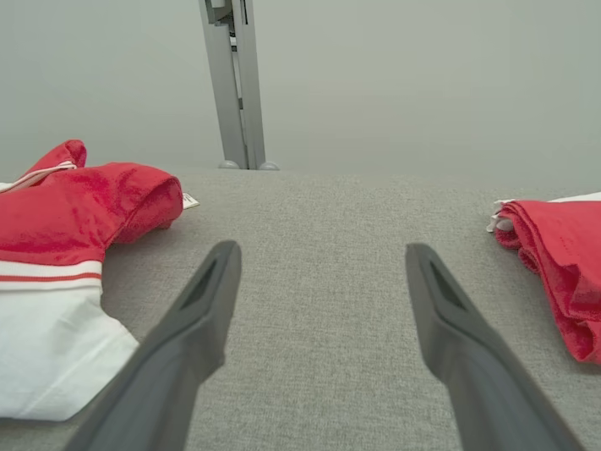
Please estimate how far point [377, 43] lies from point [86, 382]. Report lengths in metres.
0.59 m
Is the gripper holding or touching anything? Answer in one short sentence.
No, the gripper is open with nothing between its fingers.
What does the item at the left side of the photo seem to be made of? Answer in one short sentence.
It seems to be made of soft fabric.
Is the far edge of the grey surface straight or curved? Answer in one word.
Straight
